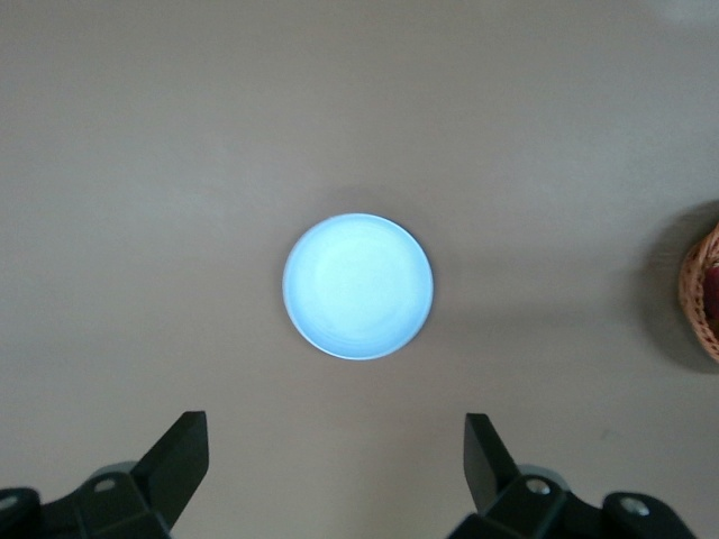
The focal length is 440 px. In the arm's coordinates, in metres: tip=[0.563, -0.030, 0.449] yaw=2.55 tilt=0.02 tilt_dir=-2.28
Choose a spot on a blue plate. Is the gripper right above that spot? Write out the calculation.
Blue plate: pixel (357, 286)
Spot straight below the gripper: (355, 296)
Gap right in the image ≈ 0.004 m
Gap up in the image ≈ 0.014 m
Image right, in the arm's axes = (cos(yaw), sin(yaw)) = (cos(2.55), sin(2.55)) = (-0.830, 0.558)
Image up, in the arm's axes = (-sin(yaw), cos(yaw)) = (-0.558, -0.830)
Move = gap right × image right + gap up × image up = 0.004 × (-0.830, 0.558) + 0.014 × (-0.558, -0.830) = (-0.011, -0.009) m
Target = tip + move = (0.563, -0.030) + (-0.011, -0.009) = (0.552, -0.039) m
Distance to move = √((-0.011)² + (-0.009)²) = 0.014 m
Lined up (within 0.02 m)? 0.014 < 0.02, so yes
